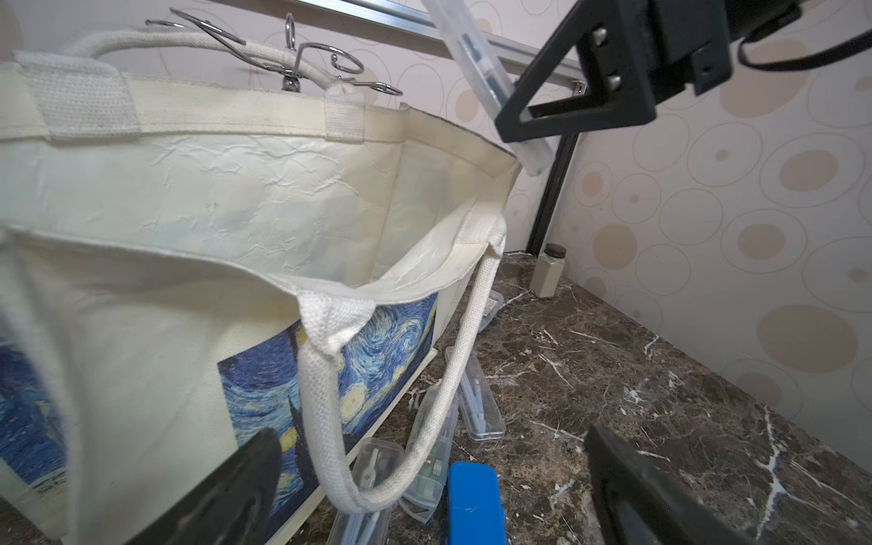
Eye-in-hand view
Operator: With the gripper camera fixed, should the bag handle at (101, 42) be shifted right or left to centre it horizontally?
Robot: right
Operator: right or left: where does the blue case at (477, 517) have to go to get to the canvas bag at (207, 214)?
Robot: left
Operator: in the photo, does the canvas bag at (207, 214) have to go down or up to get to the bag handle?
Robot: up
Operator: The bag handle is the goal: which vertical direction on screen gets the blue case at (477, 517) there?
Robot: up
